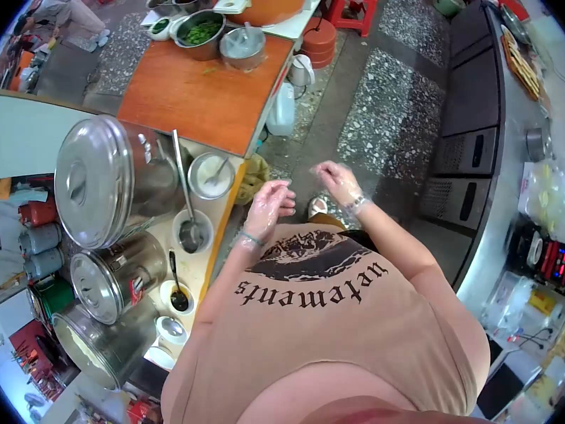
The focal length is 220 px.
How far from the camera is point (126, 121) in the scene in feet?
1.958

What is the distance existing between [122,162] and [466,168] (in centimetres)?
143.0

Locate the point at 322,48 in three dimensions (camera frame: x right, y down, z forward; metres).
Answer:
(0.267, -1.108, 1.143)

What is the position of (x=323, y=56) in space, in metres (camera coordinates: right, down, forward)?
(0.274, -1.062, 1.191)

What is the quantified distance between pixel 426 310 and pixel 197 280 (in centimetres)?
86.1

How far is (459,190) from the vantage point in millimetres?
868

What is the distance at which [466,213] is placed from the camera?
768 mm

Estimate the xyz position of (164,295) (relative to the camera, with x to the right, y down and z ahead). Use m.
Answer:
(-0.535, 0.372, 0.822)

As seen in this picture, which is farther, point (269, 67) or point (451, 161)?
point (451, 161)

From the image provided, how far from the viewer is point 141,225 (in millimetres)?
564

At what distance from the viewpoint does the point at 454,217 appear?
0.849 metres

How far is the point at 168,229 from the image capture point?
0.824 meters

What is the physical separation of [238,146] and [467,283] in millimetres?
1082

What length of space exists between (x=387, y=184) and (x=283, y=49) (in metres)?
1.135

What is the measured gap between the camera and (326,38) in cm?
108.8

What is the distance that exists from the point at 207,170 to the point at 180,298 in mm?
568

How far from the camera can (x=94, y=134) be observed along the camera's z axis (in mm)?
355

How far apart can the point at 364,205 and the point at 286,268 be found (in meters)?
0.220

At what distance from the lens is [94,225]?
15.52 inches
